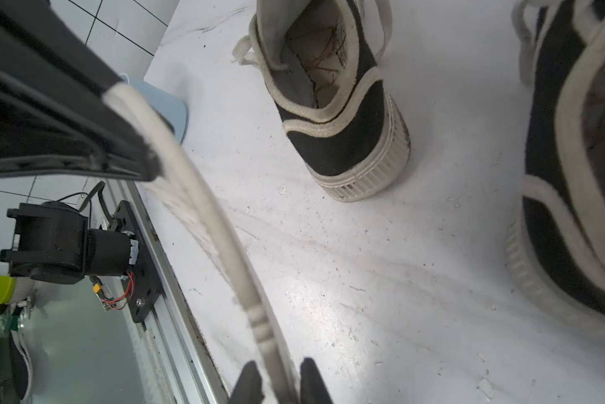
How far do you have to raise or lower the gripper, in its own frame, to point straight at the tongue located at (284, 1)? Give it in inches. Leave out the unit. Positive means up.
5.0
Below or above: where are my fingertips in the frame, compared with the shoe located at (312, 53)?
Below
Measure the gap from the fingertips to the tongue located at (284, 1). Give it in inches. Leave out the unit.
8.9
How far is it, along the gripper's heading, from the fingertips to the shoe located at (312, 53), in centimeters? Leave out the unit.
20.9
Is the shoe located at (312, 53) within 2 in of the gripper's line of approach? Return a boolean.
False
